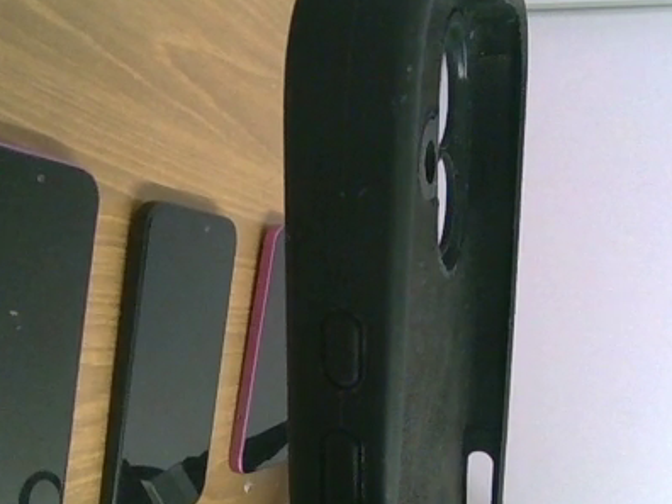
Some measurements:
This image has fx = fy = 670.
* **point x=26, y=263 vs point x=308, y=11 closest:** point x=308, y=11
* **nearer of point x=260, y=126 and point x=41, y=435:** point x=41, y=435
* **farther one between point x=104, y=345 and point x=22, y=107:** point x=104, y=345
